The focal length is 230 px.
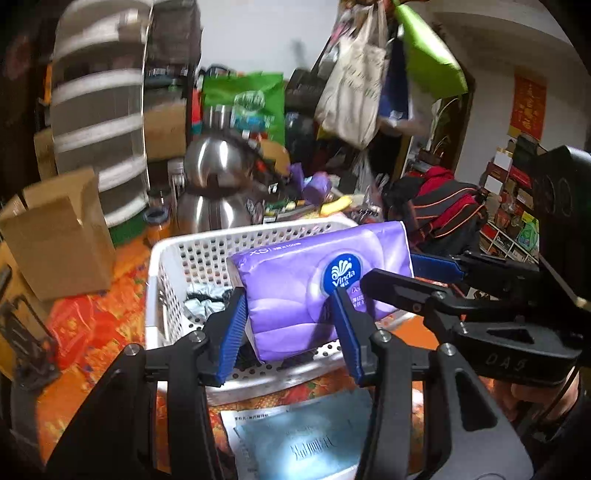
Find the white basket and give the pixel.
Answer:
(166, 259)

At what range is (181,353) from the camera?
0.07m

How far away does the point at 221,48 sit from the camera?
2.880ft

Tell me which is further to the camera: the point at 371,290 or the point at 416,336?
the point at 416,336

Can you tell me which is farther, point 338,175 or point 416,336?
point 338,175

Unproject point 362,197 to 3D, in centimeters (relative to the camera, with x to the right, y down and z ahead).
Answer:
(23.7, -11.8, 71.0)

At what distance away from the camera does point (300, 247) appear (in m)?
0.12

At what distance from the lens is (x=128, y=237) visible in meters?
0.43

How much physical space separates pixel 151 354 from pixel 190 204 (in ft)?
1.06

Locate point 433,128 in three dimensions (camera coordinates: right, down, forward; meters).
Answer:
(1.475, -1.082, 1.812)

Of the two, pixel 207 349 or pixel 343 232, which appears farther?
pixel 343 232

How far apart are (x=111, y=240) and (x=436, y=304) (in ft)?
1.83

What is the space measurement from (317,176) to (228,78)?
630 millimetres

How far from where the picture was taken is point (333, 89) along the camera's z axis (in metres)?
0.66

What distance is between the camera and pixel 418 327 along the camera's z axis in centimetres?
33.8

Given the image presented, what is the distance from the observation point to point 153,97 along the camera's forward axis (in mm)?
588

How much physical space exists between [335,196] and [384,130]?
0.42 metres

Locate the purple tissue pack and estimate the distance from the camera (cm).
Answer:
[318, 277], 12.2 cm

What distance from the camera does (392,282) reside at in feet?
0.38
